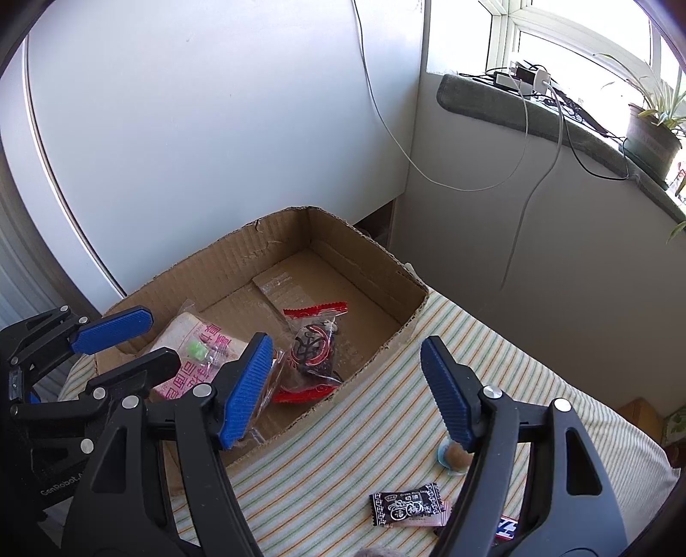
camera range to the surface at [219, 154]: 26 centimeters
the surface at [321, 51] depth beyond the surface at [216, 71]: 7 centimeters
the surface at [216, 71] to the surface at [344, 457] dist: 37 centimeters
